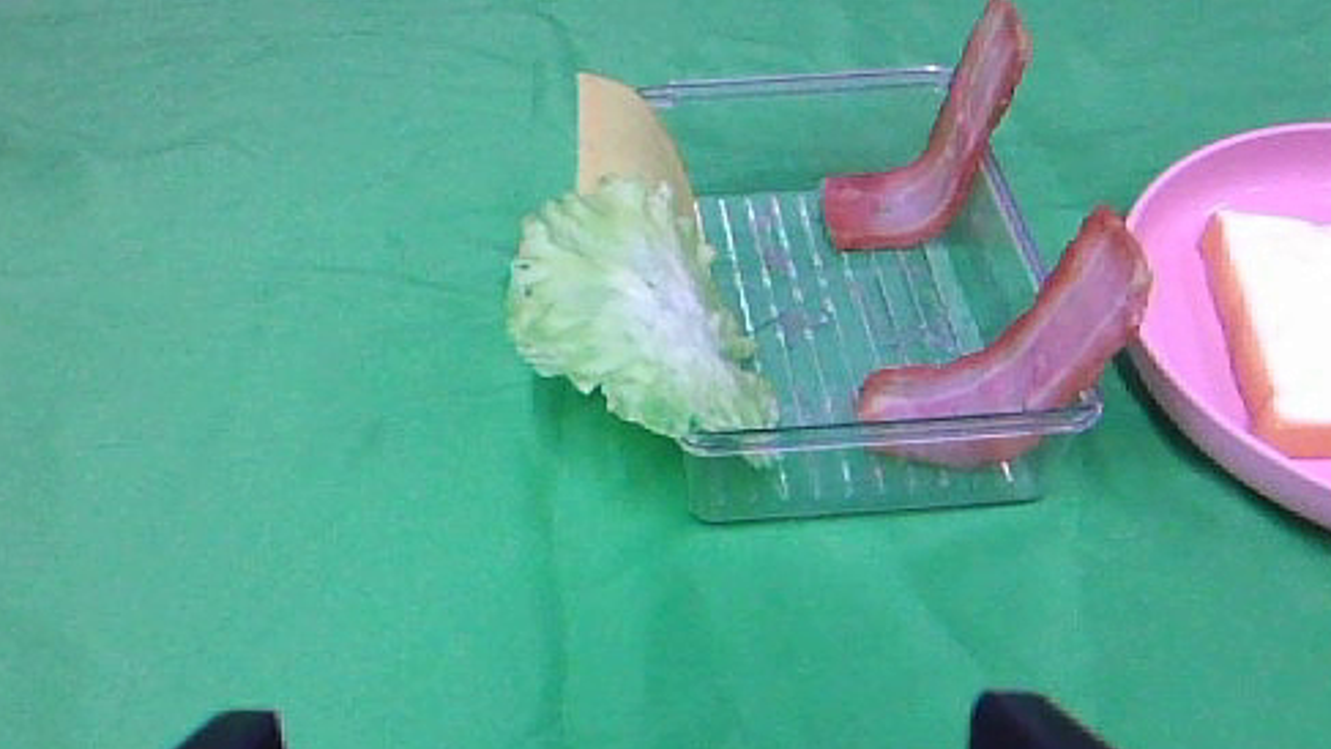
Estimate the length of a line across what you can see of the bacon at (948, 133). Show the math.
True size ~ 10.3 cm
Opposite edges: (845, 247), (1031, 43)
Size in the image = sqrt((1031 - 845)**2 + (247 - 43)**2) = 276 px
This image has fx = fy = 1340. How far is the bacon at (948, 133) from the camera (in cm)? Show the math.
Distance from the camera = focal length * true size / size in the image = 1340 * 10.3 / 276 = 50.0 cm
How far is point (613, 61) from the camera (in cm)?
63.1
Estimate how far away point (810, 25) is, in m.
0.650
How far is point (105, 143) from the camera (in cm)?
58.9
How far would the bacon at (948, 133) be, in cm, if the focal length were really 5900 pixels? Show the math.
Distance from the camera = focal length * true size / size in the image = 5900 * 10.3 / 276 = 220.2 cm
